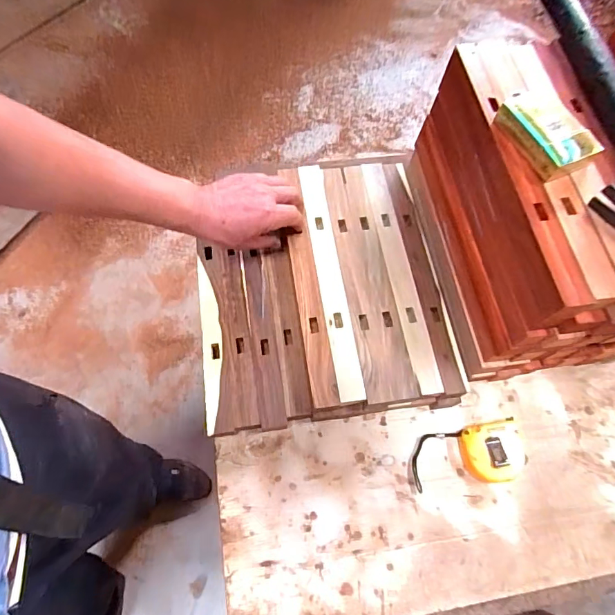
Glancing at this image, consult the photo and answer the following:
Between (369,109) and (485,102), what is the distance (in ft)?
4.560

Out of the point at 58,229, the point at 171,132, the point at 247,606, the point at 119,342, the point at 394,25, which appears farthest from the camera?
the point at 394,25

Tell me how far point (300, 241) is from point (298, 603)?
403mm

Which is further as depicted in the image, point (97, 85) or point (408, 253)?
point (97, 85)

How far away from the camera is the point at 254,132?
1.624 metres

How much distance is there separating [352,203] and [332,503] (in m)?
0.372

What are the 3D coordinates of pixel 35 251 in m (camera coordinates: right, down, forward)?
(-0.889, -0.184, 1.377)

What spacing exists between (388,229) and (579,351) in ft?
0.901

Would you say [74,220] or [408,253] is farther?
[74,220]

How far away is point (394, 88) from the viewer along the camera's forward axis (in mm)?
1738

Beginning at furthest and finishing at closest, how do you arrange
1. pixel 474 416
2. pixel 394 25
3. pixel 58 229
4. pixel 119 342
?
pixel 394 25 → pixel 58 229 → pixel 119 342 → pixel 474 416

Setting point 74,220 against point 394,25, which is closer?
point 74,220

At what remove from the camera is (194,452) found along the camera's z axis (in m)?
1.147

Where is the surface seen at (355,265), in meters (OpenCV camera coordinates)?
(0.060, -0.054, 0.533)

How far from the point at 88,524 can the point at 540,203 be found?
0.579 metres

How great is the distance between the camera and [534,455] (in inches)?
20.15

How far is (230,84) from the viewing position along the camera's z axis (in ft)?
5.549

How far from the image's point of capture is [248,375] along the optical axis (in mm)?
503

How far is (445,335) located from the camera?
510 millimetres

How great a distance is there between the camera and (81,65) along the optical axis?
1.696 meters

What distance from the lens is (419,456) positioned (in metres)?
0.502

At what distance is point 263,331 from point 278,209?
5.83 inches

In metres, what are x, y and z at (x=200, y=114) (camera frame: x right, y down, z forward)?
(-0.419, -0.758, 1.655)
